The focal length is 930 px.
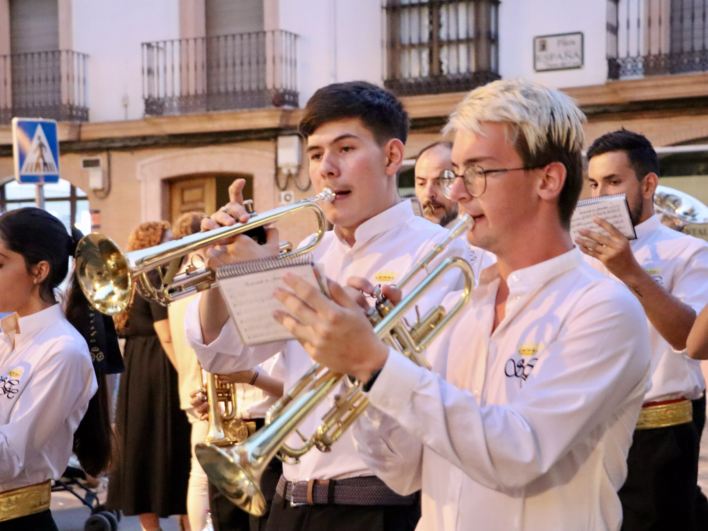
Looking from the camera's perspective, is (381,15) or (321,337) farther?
(381,15)

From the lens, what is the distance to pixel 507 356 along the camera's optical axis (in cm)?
212

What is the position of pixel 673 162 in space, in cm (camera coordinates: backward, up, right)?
(-1199, 132, 411)

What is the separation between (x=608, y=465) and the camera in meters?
2.08

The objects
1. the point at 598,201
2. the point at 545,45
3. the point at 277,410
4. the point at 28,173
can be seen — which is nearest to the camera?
the point at 277,410

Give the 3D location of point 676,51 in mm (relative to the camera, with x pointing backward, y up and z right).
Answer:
(-11880, 2721, 4108)

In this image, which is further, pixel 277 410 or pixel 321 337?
pixel 277 410

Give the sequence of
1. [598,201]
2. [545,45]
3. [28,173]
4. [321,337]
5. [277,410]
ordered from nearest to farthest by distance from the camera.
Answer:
[321,337]
[277,410]
[598,201]
[28,173]
[545,45]

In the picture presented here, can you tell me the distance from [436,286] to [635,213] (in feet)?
6.12

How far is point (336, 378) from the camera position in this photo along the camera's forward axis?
6.29 feet

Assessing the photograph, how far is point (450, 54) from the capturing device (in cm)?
1284

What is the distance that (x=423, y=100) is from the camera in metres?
12.5

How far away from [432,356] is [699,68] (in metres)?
10.5

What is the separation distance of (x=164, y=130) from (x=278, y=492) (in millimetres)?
11802

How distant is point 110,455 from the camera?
3.74m

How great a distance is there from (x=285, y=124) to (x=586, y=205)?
1022 centimetres

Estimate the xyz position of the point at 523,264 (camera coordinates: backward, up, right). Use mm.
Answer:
(-2217, 3, 403)

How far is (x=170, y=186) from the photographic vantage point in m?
14.6

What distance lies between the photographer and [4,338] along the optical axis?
3603 millimetres

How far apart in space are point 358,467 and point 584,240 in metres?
1.34

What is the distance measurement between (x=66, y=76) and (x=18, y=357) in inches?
473

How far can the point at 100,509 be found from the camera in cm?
633
